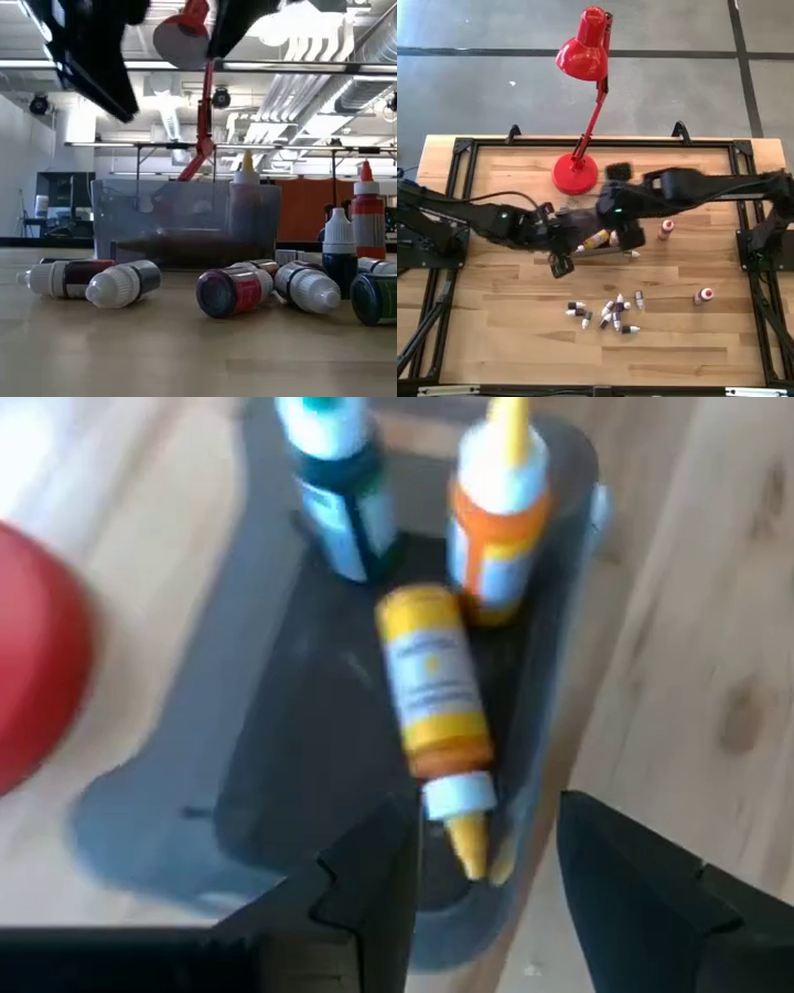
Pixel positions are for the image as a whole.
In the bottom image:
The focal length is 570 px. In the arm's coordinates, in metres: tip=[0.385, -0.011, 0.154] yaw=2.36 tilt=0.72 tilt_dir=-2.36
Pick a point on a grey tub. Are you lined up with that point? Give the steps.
Grey tub: at (233, 776)
Where the gripper would land if it went straight down: (471, 887)
Error right in the image ≈ -0.107 m
Error up in the image ≈ 0.048 m
Image right, in the arm's axes = (cos(yaw), sin(yaw)) = (cos(2.36), sin(2.36)) = (-0.710, 0.704)
Image up, in the arm's axes = (-sin(yaw), cos(yaw)) = (-0.704, -0.710)
Move = error right · image right + error up · image up = -0.107 · (-0.710, 0.704) + 0.048 · (-0.704, -0.710) = (0.042, -0.109) m
New position = tip + move = (0.385, -0.011) + (0.042, -0.109) = (0.427, -0.120) m
Distance to move = √(0.042² + (-0.109)²) = 0.117 m
Lined up (within 0.02 m)? 0.117 ≥ 0.02, so no
